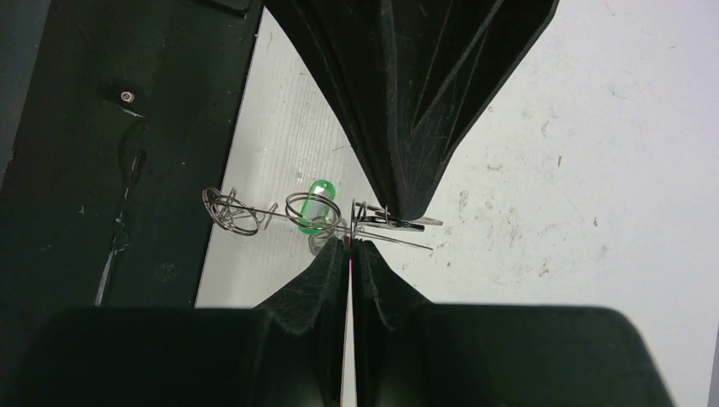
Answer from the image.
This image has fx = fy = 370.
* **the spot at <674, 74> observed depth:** 19.2 in
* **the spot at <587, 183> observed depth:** 17.1 in
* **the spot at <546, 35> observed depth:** 16.1 in
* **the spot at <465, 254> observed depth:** 14.7 in
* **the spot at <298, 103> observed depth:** 12.3 in
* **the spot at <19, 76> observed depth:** 9.5 in
